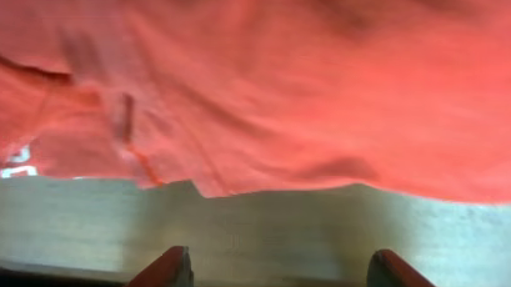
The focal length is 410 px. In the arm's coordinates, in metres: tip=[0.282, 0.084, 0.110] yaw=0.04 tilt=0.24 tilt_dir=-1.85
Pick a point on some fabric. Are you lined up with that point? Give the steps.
Fabric: at (280, 41)
Where the gripper would land: (296, 80)
Gap right in the image ~ -0.005 m
Gap up in the image ~ 0.017 m
Image right, in the arm's axes = (cos(yaw), sin(yaw)) = (cos(0.04), sin(0.04)) = (0.999, 0.040)
Image up, in the arm's axes = (-sin(yaw), cos(yaw)) = (-0.040, 0.999)
Move = gap right * image right + gap up * image up = -0.005 * (0.999, 0.040) + 0.017 * (-0.040, 0.999) = (-0.006, 0.017) m
Target = tip + move = (0.282, 0.084) + (-0.006, 0.017) = (0.276, 0.101) m
Length of the move = sqrt((-0.006)**2 + 0.017**2) = 0.018 m
Lined up (within 0.02 m)? 0.018 < 0.02, so yes
